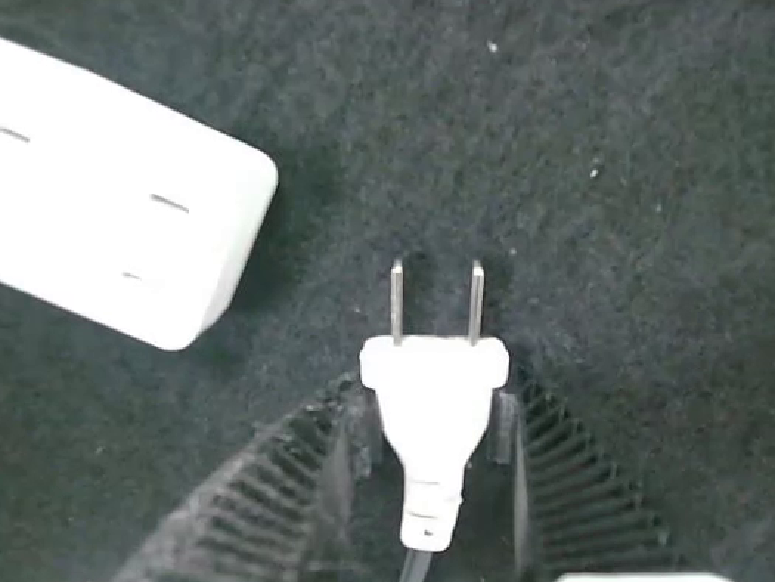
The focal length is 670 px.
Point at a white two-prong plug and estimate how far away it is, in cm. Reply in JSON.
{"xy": [430, 396], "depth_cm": 11.3}
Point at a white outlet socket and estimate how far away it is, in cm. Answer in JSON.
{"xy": [112, 253], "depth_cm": 9.4}
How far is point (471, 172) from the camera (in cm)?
10.7
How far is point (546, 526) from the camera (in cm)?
9.0
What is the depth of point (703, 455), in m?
0.123
